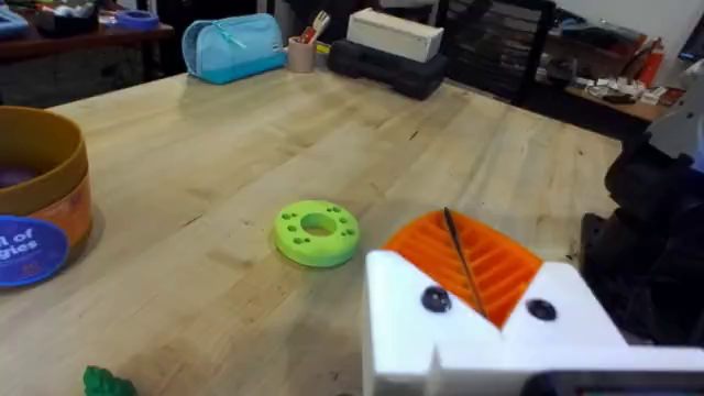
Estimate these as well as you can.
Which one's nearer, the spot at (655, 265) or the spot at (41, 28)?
the spot at (655, 265)
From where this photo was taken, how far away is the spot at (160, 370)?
289 mm
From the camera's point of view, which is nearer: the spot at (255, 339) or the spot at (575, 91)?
the spot at (255, 339)
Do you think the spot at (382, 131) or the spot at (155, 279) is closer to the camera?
the spot at (155, 279)
